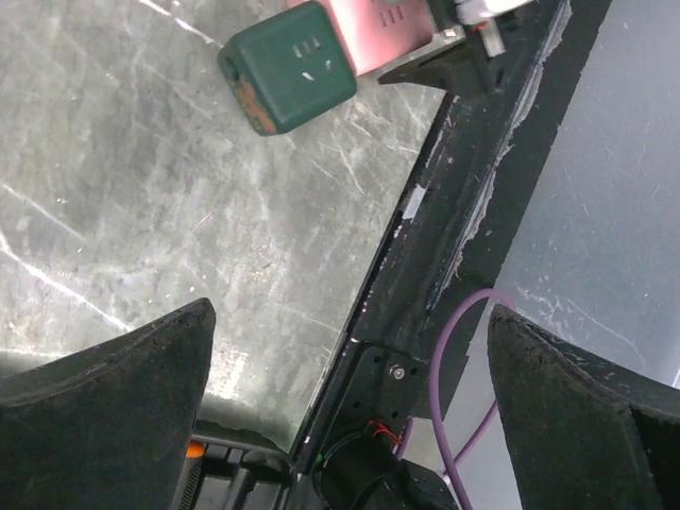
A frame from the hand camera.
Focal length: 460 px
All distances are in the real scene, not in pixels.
How far from point (78, 364) is point (10, 201)? Reply in plain English.
=> The 3D distance between point (10, 201) and point (78, 364) comes to 217 millimeters.
How far from point (18, 316) is point (196, 177)? Reply in plain English.
=> The 3D distance between point (196, 177) and point (18, 316) comes to 128 millimeters.
How far from point (55, 214) is point (189, 310)? Reply in plain English.
=> The 3D distance between point (189, 310) and point (55, 214) comes to 187 millimeters.
How far is point (18, 316) from where the picture was taken? Reply in plain English.
=> In camera coordinates, point (18, 316) has a depth of 274 millimeters.
how far away is point (10, 201) from the camera in this shot
Reply in plain English.
=> The distance between the lens and point (10, 201) is 262 millimeters.
depth of point (189, 310)
Reply in plain English.
=> From where the picture was taken, point (189, 310) is about 134 millimeters away.
From where the camera is, is point (628, 408) the more distant one compared to point (196, 177)?
=> No.
